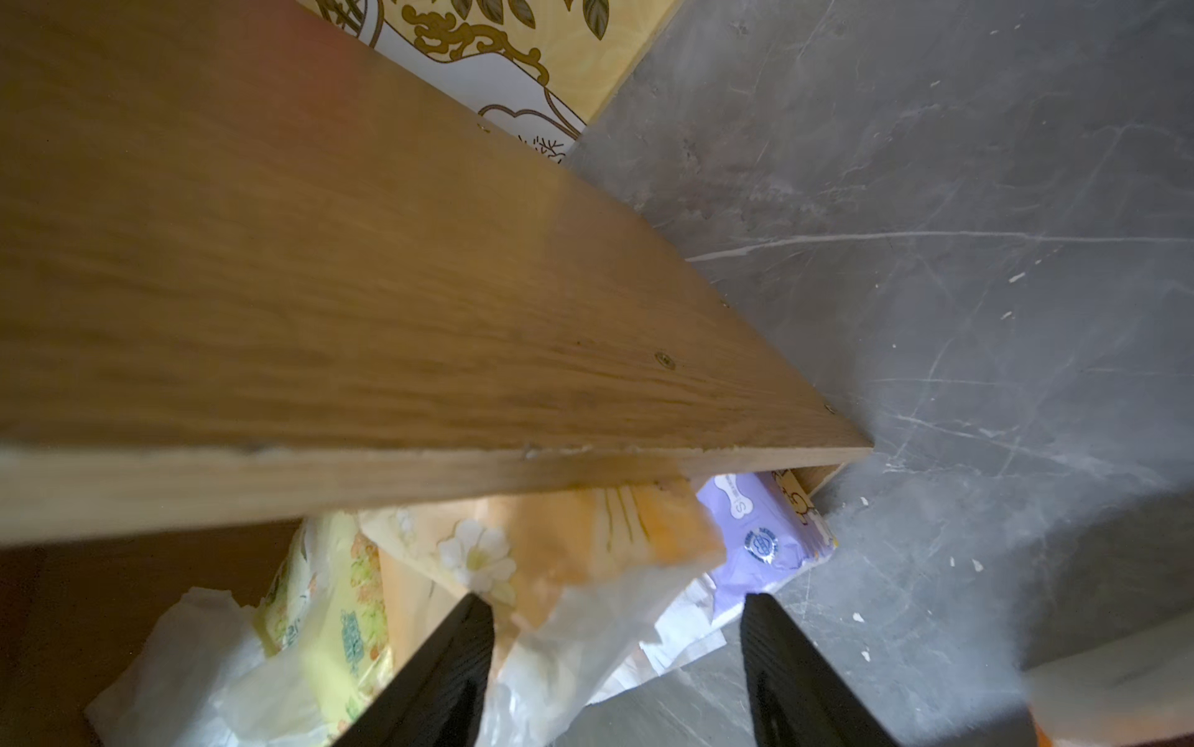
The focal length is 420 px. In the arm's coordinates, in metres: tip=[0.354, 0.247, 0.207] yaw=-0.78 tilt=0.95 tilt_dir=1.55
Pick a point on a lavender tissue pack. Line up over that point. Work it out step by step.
Lavender tissue pack: pixel (777, 535)
Going straight down, the gripper lands at: (612, 615)
Gap right in the image ≈ -0.014 m (as if seen from straight overhead; perspective puts the point's pixel right of the landing spot)
Gap up in the image ≈ -0.001 m
Image right, in the arm's axes = (cos(yaw), sin(yaw)) = (cos(-0.78), sin(-0.78)) = (0.711, -0.703)
Image up, in the arm's axes = (-sin(yaw), cos(yaw)) = (0.703, 0.711)
Move = gap right × image right + gap up × image up = -0.014 × (0.711, -0.703) + (-0.001) × (0.703, 0.711) = (-0.011, 0.009) m
Goal = tip + move = (0.354, 0.247) + (-0.011, 0.009) = (0.343, 0.256) m
Length of the move = √((-0.011)² + 0.009²) = 0.014 m
Lined up already (within 0.02 m)? 0.014 < 0.02, so yes
